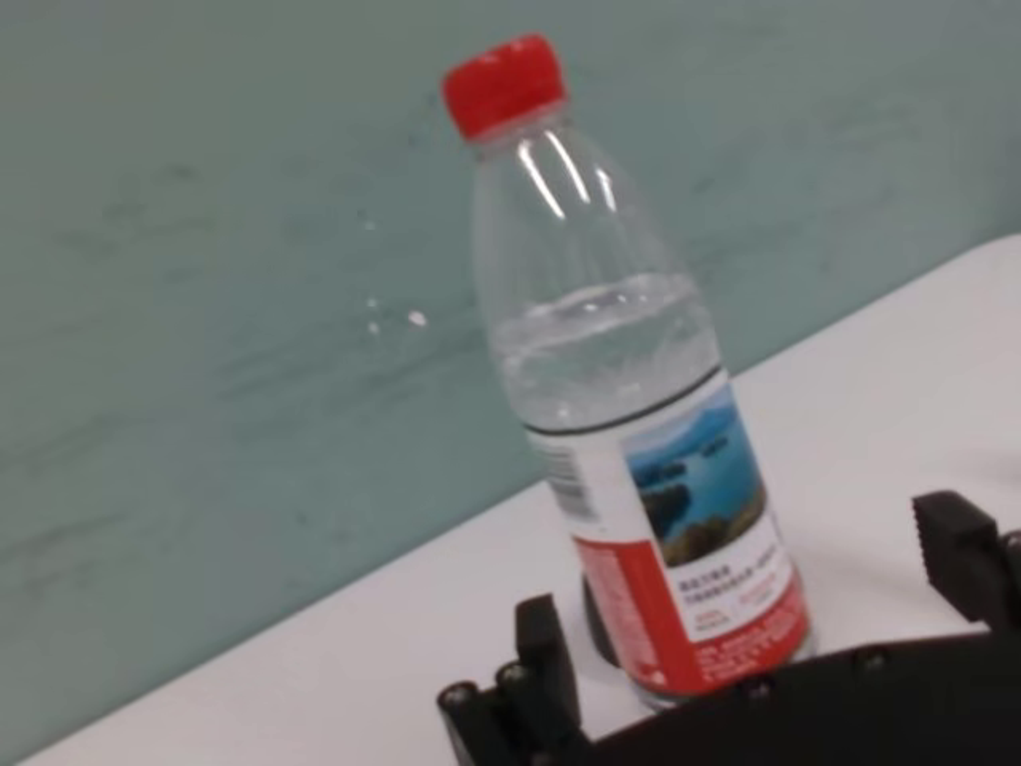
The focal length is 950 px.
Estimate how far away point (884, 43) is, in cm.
67.3
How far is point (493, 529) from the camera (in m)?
0.554
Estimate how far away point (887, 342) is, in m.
0.615
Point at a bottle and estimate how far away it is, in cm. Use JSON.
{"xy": [600, 334], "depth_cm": 25.4}
